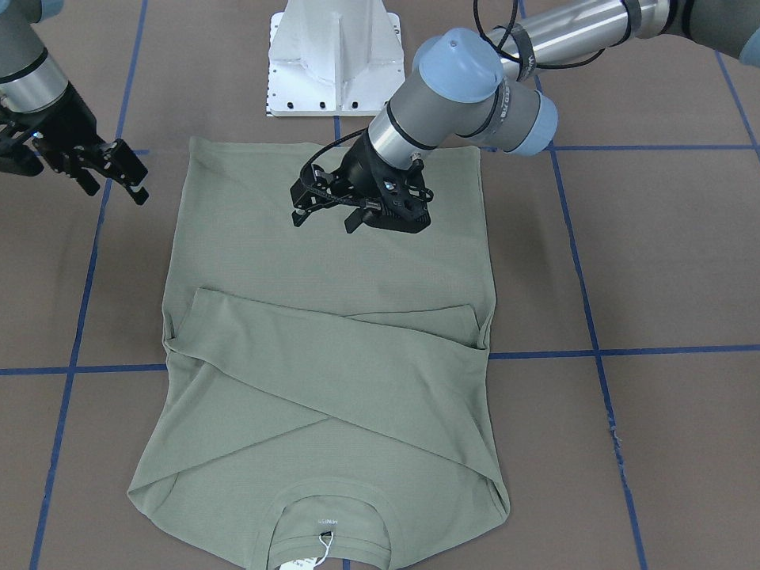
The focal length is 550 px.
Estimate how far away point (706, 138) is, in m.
1.059
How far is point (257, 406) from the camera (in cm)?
79.6
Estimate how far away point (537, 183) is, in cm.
99.1
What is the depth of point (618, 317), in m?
0.885
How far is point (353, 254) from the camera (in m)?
0.913
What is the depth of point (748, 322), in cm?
88.9
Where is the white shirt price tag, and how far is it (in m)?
(302, 563), 0.714 m
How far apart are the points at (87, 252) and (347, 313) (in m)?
0.436
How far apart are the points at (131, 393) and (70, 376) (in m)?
0.099
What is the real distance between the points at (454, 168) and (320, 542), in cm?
65.2
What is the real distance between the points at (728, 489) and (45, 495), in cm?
95.4
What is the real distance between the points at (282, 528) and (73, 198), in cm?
64.5
